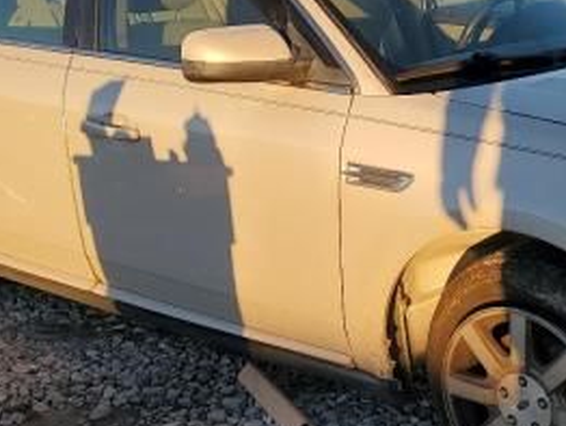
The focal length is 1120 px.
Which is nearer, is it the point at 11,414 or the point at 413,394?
the point at 413,394

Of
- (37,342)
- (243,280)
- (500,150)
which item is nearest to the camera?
(500,150)

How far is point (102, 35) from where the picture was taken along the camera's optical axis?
167 inches

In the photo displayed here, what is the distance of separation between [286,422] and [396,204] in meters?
1.06

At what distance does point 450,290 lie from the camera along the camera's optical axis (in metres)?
3.28

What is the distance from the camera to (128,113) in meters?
4.01

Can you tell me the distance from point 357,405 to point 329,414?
0.38ft

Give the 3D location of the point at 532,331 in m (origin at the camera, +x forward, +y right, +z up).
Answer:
(3.14, 0.71, -0.34)

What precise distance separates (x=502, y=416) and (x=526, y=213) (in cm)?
66

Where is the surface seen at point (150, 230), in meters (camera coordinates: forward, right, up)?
(4.05, -0.46, -0.06)

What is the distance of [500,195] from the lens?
3.05m

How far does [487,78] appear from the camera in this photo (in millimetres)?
3424

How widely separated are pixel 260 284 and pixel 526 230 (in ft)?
3.45

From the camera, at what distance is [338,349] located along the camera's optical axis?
362 cm

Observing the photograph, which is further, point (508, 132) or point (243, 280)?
point (243, 280)

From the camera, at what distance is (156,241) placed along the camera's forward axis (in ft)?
13.3

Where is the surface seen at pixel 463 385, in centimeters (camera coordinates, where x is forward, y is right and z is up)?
(333, 54, -52)

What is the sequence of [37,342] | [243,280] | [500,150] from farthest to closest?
[37,342] → [243,280] → [500,150]

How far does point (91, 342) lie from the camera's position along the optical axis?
4994 millimetres

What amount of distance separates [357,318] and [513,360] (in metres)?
0.53

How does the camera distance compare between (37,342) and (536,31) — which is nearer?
(536,31)

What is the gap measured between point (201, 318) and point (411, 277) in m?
0.96

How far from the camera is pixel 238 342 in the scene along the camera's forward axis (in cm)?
392
